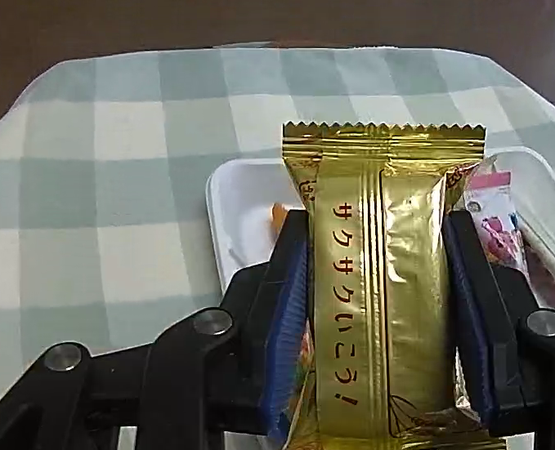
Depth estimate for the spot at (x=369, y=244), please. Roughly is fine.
That's 10 cm.
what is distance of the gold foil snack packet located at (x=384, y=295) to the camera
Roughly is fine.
Close to 9 cm.
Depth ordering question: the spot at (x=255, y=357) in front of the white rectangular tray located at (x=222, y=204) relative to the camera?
yep
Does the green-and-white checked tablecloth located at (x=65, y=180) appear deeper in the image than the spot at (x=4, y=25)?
nope
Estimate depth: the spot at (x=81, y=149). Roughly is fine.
Somewhere near 34 cm.
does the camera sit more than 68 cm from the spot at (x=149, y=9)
yep
